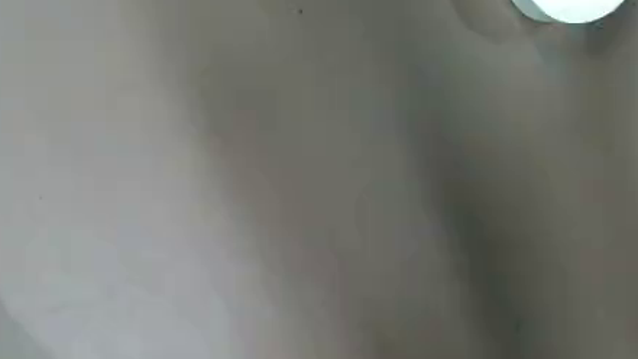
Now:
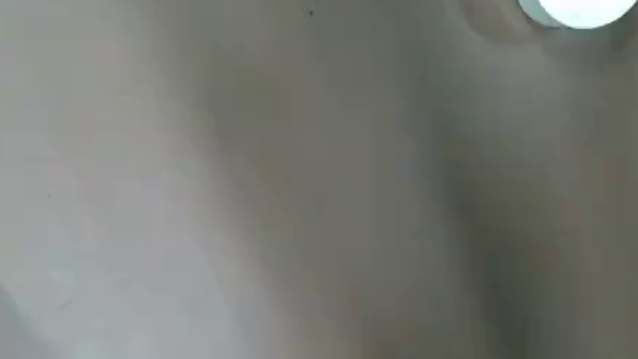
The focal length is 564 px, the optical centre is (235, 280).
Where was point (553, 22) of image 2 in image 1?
[544, 17]
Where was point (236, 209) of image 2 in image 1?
[229, 209]
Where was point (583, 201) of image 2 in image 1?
[578, 198]
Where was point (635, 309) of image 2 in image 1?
[632, 304]
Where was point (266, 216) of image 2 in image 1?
[260, 216]
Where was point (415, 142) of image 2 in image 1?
[409, 140]
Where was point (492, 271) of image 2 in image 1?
[488, 268]
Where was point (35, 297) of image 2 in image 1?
[28, 300]
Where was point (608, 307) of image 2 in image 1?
[604, 303]
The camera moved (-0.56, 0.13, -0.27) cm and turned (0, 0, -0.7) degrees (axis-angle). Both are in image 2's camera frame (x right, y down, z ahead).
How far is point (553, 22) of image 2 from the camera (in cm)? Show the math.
In image 1: (544, 17)
Lens distortion: small
With the camera's turn undone = (544, 17) rotated by (0, 0, 0.7) degrees = (547, 21)
Parallax in x = 547 − 553 = -6 px, too small to triangulate
Estimated depth ≈ 52.5 cm
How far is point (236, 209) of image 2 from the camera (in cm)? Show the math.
In image 1: (229, 209)
Lens distortion: small
With the camera's turn undone = (229, 209) rotated by (0, 0, 0.7) degrees = (230, 209)
Parallax in x = 230 − 236 = -6 px, too small to triangulate
Estimated depth ≈ 55.6 cm
